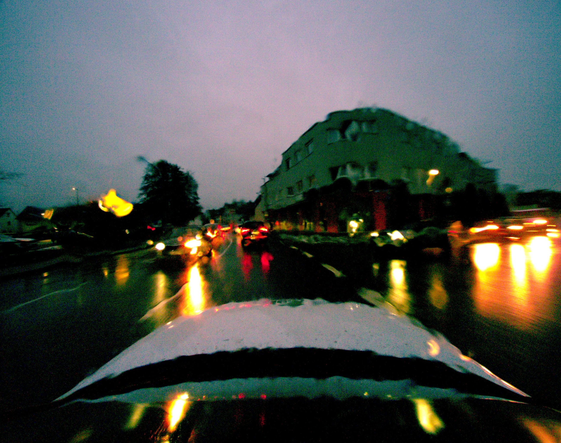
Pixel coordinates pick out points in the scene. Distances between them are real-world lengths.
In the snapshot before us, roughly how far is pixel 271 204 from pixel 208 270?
94.7 ft

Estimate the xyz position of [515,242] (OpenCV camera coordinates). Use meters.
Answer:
(16.06, 1.52, 14.60)

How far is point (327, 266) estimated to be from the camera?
682cm

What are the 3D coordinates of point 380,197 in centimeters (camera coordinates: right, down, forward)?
(806, -192, 1762)

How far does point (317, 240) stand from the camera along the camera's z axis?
14.5 metres

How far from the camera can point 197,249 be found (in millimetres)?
8860

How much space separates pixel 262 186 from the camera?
40219mm

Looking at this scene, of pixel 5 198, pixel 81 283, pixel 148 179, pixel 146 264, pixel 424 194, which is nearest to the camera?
pixel 81 283

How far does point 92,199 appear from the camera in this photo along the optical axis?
90.3ft

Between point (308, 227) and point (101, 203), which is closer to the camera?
point (308, 227)

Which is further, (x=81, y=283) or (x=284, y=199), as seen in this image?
(x=284, y=199)

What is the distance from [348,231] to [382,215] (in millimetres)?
3073

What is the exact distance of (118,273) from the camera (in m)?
6.97

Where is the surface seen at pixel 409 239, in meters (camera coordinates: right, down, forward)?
(5.36, 0.83, 8.99)

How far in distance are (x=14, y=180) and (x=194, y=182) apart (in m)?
40.4

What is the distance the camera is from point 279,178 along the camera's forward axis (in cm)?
3057

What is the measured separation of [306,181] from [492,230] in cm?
1546

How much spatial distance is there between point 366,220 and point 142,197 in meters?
44.4

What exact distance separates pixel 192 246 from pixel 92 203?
28.1 meters

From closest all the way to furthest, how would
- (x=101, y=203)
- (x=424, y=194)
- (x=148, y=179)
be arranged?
(x=424, y=194) → (x=101, y=203) → (x=148, y=179)

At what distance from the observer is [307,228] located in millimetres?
23116

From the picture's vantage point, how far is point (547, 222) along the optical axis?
19580mm

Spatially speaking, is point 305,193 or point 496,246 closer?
point 496,246
